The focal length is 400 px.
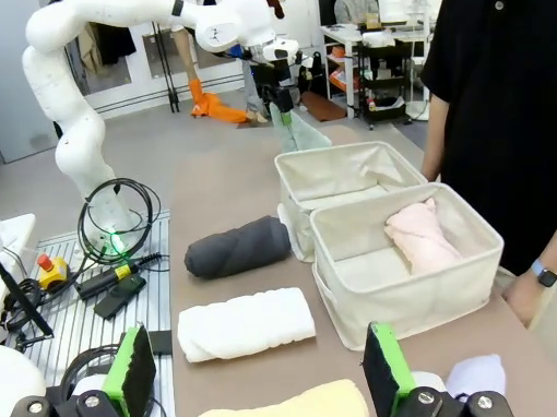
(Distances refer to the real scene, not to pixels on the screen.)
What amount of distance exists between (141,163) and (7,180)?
5.380ft

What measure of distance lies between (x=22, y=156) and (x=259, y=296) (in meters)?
4.419

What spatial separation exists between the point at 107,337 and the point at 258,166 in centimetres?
62.2

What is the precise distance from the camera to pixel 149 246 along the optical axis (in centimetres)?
110.9

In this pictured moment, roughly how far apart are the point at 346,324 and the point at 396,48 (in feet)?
10.011

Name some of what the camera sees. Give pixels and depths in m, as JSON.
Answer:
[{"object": "pink rolled towel", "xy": [419, 234], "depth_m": 0.696}]

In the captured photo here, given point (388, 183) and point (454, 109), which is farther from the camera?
point (388, 183)

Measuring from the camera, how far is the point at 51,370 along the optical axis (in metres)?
0.773

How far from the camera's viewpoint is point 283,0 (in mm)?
3986

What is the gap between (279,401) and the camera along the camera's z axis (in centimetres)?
54.8

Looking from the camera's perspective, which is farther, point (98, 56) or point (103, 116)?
point (103, 116)

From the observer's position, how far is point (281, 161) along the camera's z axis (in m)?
0.880

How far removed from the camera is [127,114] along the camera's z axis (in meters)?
4.374

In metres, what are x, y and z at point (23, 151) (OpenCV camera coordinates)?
(-2.890, -0.671, 3.825)

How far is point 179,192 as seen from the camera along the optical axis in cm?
106.8

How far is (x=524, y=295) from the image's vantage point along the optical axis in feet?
2.091

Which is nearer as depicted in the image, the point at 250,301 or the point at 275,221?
the point at 250,301

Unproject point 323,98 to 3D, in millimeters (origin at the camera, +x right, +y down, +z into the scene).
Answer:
(460, -1103, 3870)
